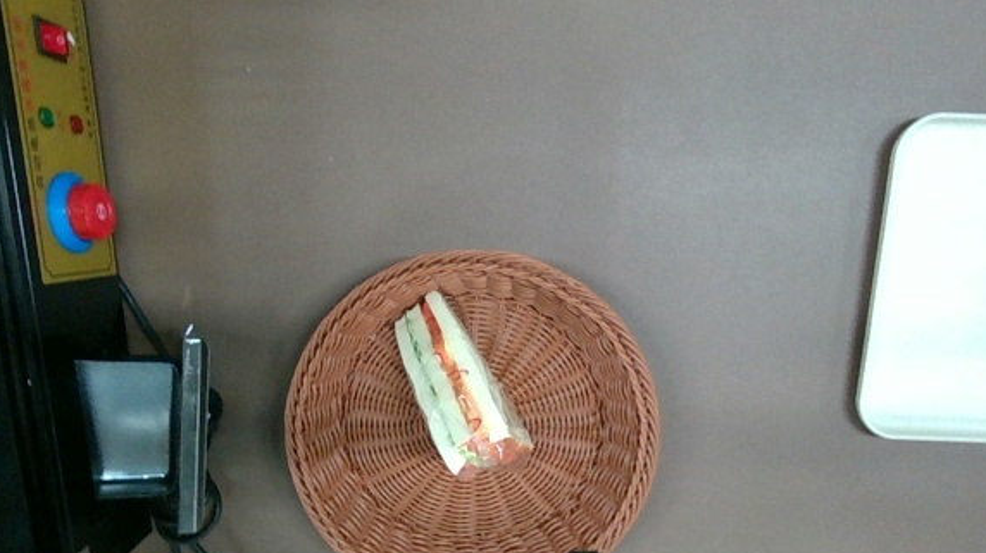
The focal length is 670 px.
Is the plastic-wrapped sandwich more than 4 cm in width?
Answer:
Yes.
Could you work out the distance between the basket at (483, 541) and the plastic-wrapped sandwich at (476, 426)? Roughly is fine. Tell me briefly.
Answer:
About 18 cm apart.
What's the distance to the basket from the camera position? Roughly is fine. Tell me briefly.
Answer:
Roughly 58 cm.
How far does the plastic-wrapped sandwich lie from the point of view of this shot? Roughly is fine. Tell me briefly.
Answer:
45 cm or so.
